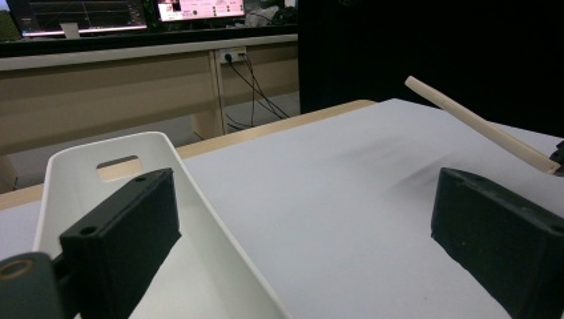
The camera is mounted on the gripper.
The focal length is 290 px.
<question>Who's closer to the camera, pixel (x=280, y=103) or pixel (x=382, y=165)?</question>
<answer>pixel (x=382, y=165)</answer>
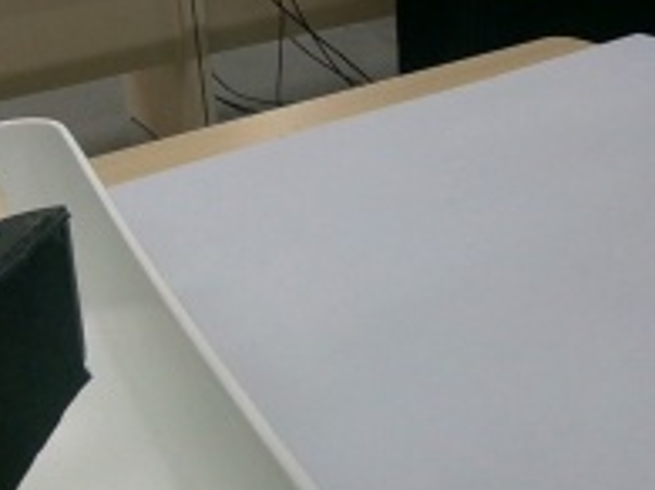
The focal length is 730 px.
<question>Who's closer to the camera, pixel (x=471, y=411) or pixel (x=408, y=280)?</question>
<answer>pixel (x=471, y=411)</answer>
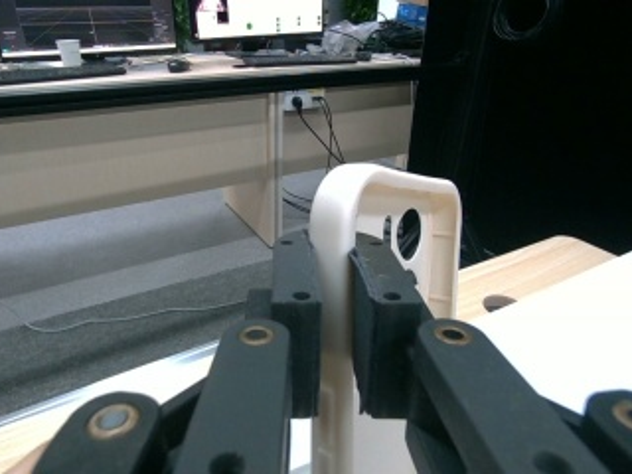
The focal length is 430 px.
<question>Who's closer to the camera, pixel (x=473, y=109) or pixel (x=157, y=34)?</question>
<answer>pixel (x=473, y=109)</answer>
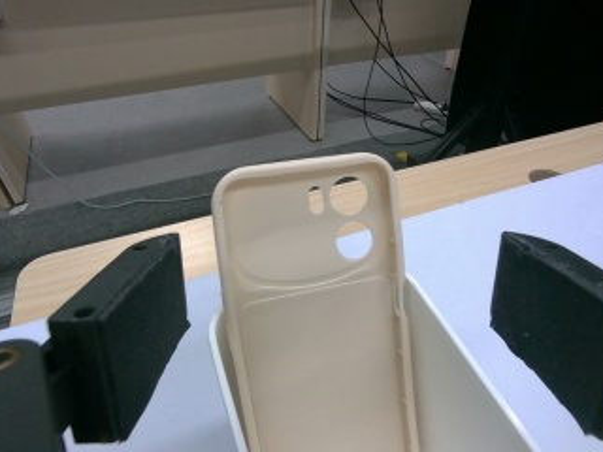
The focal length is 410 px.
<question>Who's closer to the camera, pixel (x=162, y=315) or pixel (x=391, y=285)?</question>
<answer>pixel (x=162, y=315)</answer>
